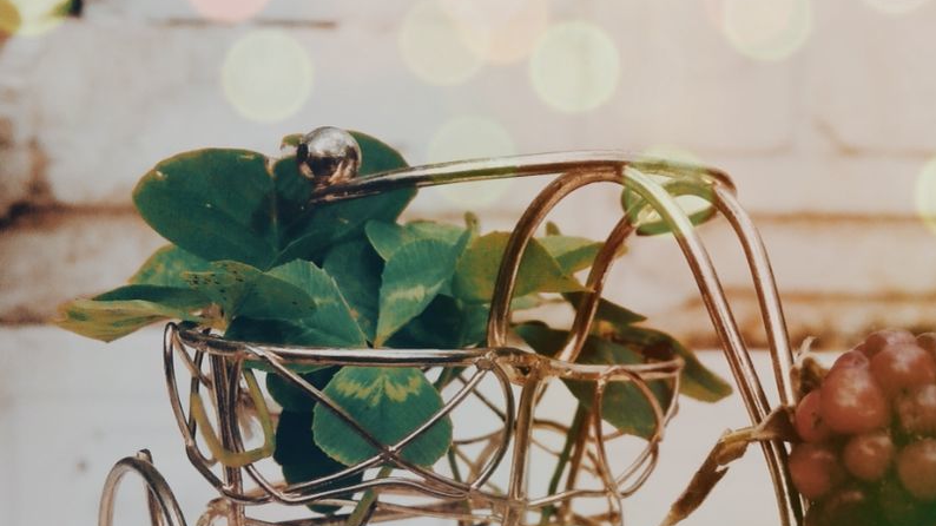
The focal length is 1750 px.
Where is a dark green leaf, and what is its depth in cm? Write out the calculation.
Position in the image: (213, 204)
Edges: (140, 181), (278, 227)
Apparent size = √((278 - 140)² + (227 - 181)²) = 145 px
Real size ≈ 1.0 cm
Depth = focal length × real size / apparent size = 1750 × 1.0 / 145 = 12.1 cm
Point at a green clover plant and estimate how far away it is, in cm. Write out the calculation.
Position in the image: (355, 301)
Edges: (65, 306), (726, 387)
Apparent size = √((726 - 65)² + (387 - 306)²) = 666 px
Real size ≈ 4.8 cm
Depth = focal length × real size / apparent size = 1750 × 4.8 / 666 = 12.6 cm
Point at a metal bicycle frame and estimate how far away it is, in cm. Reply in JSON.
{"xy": [739, 362], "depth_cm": 11.2}
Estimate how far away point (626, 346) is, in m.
0.147
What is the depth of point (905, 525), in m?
0.101
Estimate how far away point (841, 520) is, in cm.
10.2
